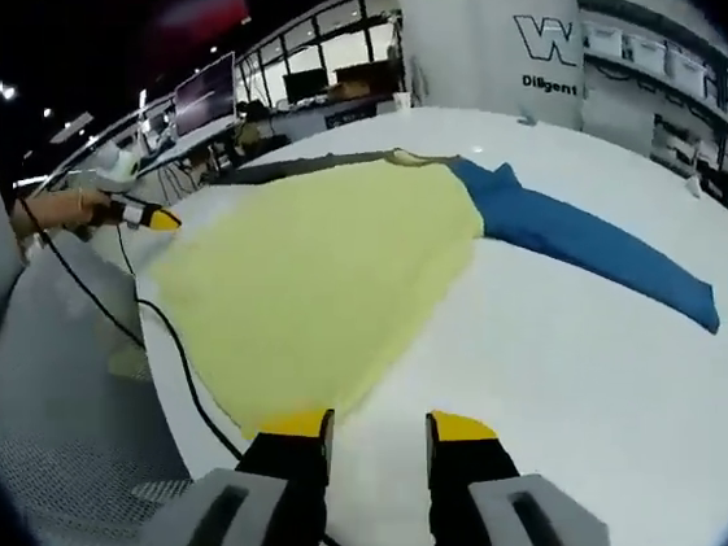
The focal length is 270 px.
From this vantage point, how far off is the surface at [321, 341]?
7.0 inches

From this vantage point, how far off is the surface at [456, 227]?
9.9 inches

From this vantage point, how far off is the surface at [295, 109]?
89.7 inches

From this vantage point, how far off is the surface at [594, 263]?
7.4 inches

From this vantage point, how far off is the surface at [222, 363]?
6.9 inches

